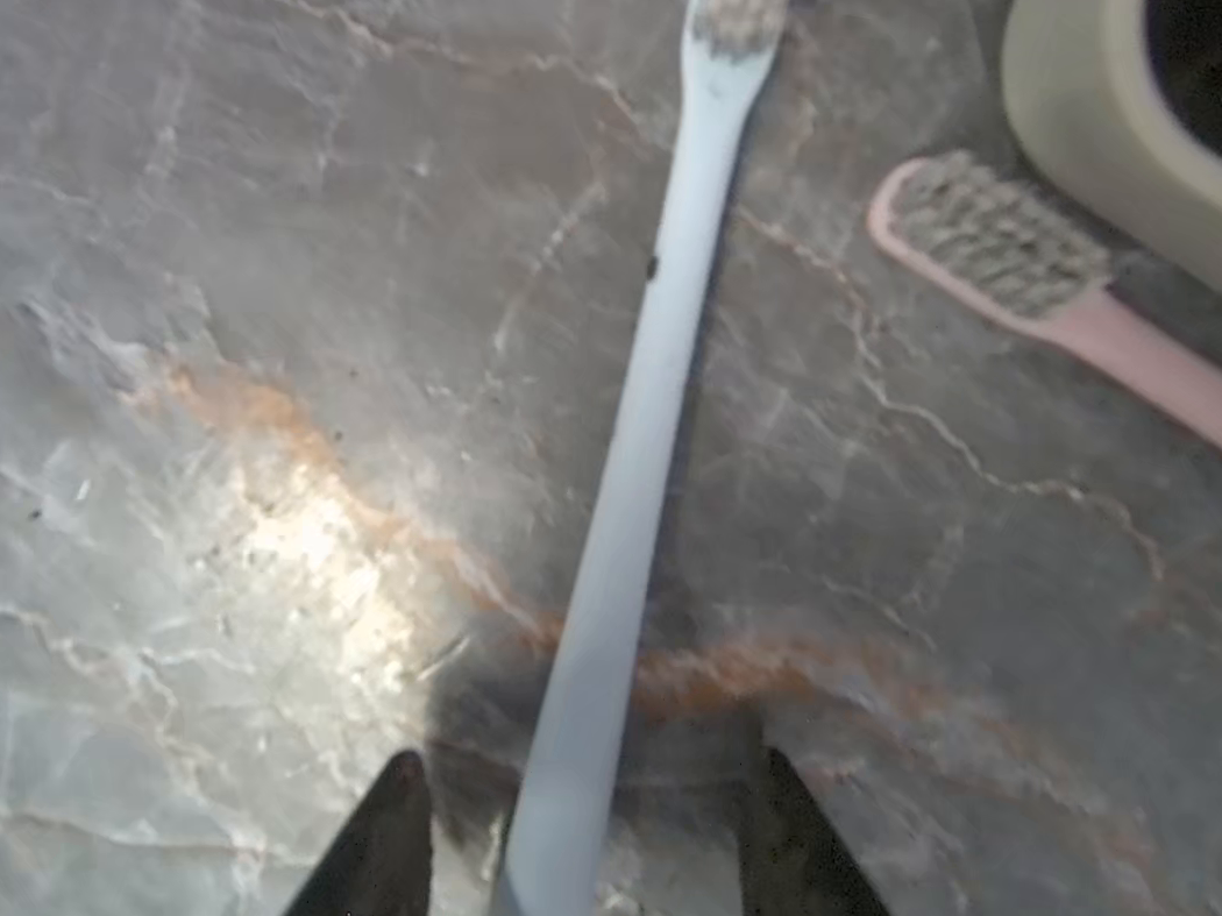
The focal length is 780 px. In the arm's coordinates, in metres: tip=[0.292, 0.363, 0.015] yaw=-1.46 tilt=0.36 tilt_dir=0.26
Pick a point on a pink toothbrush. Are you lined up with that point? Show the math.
Pink toothbrush: pixel (957, 224)
Where the gripper would land: (583, 796)
Offset right in the picture ≈ 0.037 m
Offset up in the picture ≈ 0.065 m
Picture right, in the arm's axes = (cos(yaw), sin(yaw)) = (cos(-1.46), sin(-1.46)) = (0.111, -0.994)
Picture up, in the arm's axes = (-sin(yaw), cos(yaw)) = (0.994, 0.111)
Move = offset right * picture right + offset up * picture up = 0.037 * (0.111, -0.994) + 0.065 * (0.994, 0.111) = (0.069, -0.030) m
New position = tip + move = (0.292, 0.363) + (0.069, -0.030) = (0.361, 0.333) m
Distance to move = sqrt(0.069^2 + (-0.030)^2) = 0.075 m
Lined up (within 0.02 m)? 0.075 >= 0.02, so no
